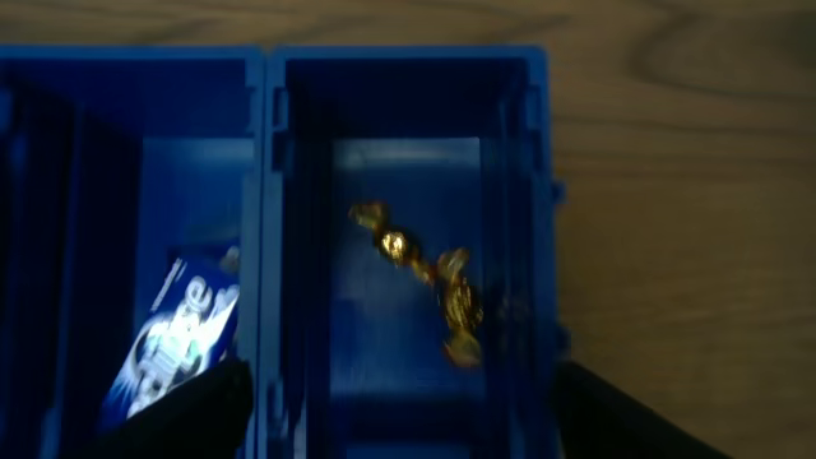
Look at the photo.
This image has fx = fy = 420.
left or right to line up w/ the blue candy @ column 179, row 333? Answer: left
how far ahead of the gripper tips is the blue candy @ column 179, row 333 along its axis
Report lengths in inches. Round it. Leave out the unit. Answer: 2
